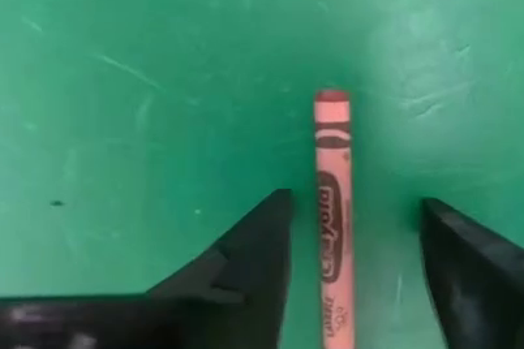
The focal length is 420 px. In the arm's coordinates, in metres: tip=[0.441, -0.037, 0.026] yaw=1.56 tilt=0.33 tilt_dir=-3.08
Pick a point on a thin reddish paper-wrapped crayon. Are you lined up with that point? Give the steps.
Thin reddish paper-wrapped crayon: pixel (334, 227)
Where the gripper would land: (357, 212)
Error right in the picture ≈ -0.006 m
Error up in the picture ≈ -0.001 m
Picture right, in the arm's axes = (cos(yaw), sin(yaw)) = (cos(1.56), sin(1.56)) = (0.011, 1.000)
Picture up, in the arm's axes = (-sin(yaw), cos(yaw)) = (-1.000, 0.011)
Move = error right × picture right + error up × picture up = -0.006 × (0.011, 1.000) + (-0.001) × (-1.000, 0.011) = (0.001, -0.006) m
Goal = tip + move = (0.441, -0.037) + (0.001, -0.006) = (0.442, -0.043) m
Length of the move = √(0.001² + (-0.006)²) = 0.006 m
Lined up (within 0.02 m)? 0.006 < 0.02, so yes
